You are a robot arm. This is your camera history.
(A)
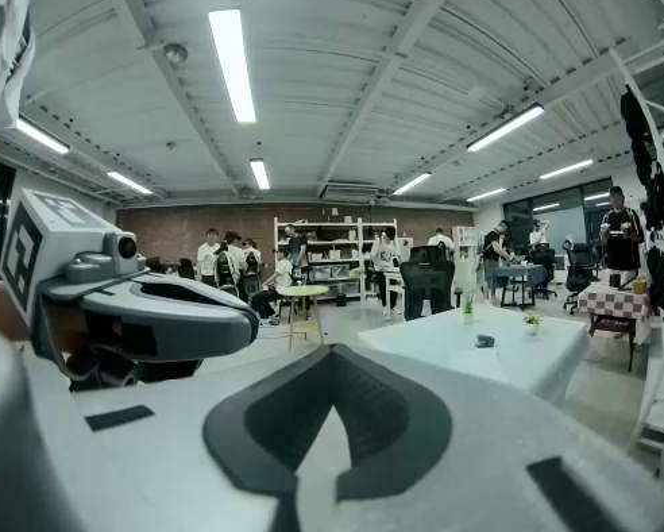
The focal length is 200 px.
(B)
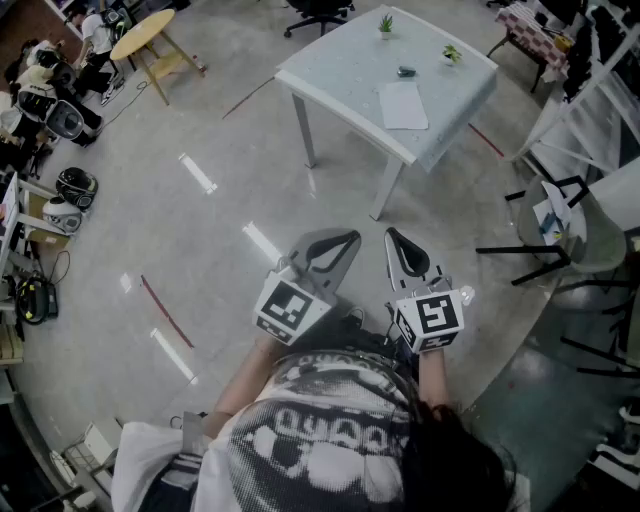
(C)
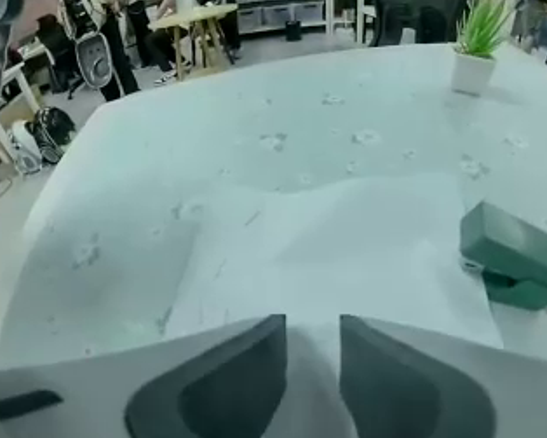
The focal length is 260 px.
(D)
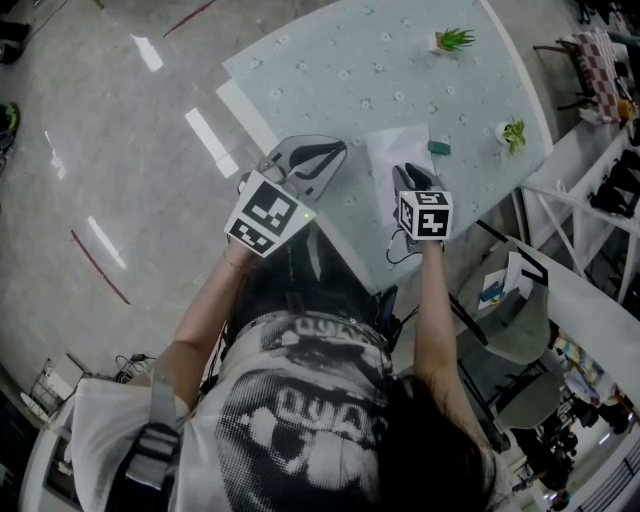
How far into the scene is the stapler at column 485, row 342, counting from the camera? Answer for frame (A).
1.9 ft.

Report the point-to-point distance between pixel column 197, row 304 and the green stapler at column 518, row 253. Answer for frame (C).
0.5 ft.

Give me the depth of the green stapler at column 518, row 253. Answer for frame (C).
0.3 ft.

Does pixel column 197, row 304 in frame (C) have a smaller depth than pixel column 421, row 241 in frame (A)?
Yes.

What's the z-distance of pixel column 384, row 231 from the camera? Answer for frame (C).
0.5 ft.

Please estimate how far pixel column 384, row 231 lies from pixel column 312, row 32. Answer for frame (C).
14.6 ft.

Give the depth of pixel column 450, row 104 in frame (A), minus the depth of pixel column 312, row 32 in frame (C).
-5.1 ft.

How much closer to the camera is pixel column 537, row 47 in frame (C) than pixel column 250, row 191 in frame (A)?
10.0 ft.

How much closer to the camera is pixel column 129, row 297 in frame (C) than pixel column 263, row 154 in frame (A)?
10.1 ft.

